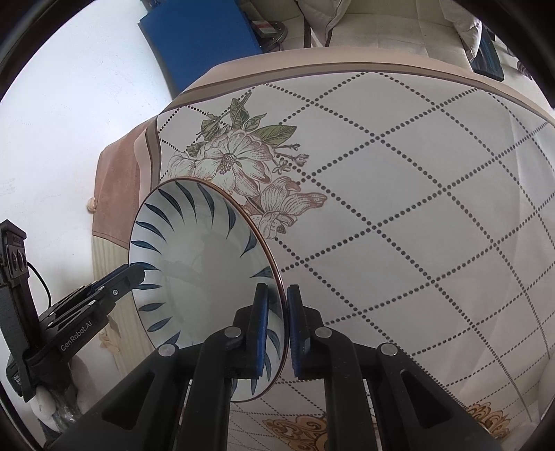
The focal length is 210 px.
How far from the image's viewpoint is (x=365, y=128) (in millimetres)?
138

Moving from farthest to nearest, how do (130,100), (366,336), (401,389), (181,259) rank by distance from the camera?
(130,100)
(181,259)
(366,336)
(401,389)

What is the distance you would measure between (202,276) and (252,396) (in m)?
0.106

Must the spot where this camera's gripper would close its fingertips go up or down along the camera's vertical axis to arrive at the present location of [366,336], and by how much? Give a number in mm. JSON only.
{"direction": "down", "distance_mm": 46}

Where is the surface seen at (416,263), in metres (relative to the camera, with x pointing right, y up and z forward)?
(0.102, -0.020, 0.130)

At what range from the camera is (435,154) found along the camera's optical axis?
0.116 m

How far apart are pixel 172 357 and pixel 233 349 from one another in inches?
0.92

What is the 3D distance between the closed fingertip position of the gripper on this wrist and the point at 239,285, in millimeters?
38

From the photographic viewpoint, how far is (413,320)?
0.131 meters

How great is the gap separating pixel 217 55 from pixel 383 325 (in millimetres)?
713

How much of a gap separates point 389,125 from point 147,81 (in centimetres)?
71.2

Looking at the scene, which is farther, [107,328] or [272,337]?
[107,328]

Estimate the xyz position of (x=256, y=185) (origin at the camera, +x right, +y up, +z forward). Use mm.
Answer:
(-17, 44, 185)

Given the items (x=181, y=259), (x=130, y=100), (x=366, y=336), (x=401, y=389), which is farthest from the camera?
(x=130, y=100)

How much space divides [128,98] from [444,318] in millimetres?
797

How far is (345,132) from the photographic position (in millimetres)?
146

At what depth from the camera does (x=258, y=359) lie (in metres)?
0.067

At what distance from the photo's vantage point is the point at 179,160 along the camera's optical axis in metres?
0.231

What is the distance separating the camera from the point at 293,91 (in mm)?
160

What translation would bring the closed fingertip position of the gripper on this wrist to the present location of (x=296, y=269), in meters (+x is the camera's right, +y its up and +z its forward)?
(0.016, 0.009, 0.045)

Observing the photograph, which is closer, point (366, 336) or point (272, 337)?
point (272, 337)

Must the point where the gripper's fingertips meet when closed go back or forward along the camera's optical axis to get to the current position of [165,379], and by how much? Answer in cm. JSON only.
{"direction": "back", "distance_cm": 7.9}

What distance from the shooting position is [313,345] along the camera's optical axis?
7.3 centimetres

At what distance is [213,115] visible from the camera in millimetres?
203

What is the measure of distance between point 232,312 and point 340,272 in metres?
0.090

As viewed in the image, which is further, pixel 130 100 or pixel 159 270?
pixel 130 100

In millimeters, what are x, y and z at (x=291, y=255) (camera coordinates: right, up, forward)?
(13, -16, 175)
